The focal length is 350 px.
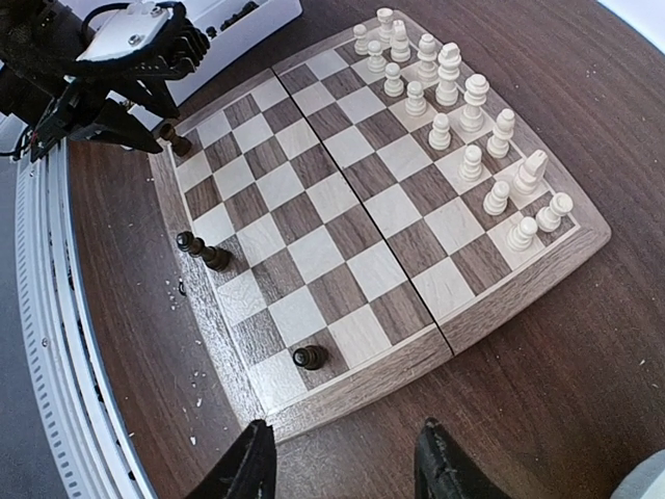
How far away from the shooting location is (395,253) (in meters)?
0.221

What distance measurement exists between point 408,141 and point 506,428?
0.211 metres

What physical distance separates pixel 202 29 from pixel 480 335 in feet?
1.464

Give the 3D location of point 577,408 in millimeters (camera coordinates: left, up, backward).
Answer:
(-164, -110, -186)

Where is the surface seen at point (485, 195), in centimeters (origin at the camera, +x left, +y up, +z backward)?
(-9.9, 3.4, -22.1)

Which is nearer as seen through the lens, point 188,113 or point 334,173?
point 334,173

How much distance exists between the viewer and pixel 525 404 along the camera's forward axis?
0.196 metres

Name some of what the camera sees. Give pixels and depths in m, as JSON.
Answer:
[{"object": "board", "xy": [343, 250], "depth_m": 0.229}]

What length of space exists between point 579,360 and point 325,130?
0.826 ft

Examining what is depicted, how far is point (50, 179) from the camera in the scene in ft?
1.225

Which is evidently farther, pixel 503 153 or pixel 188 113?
pixel 188 113

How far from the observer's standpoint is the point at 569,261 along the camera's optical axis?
0.642ft

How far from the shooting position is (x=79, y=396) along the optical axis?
0.262 m

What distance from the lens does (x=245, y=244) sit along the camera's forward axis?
0.245 meters

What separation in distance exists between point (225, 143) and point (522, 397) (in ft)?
0.975

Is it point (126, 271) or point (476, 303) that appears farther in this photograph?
point (126, 271)

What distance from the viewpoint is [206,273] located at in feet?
0.803

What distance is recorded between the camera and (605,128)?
0.794 ft
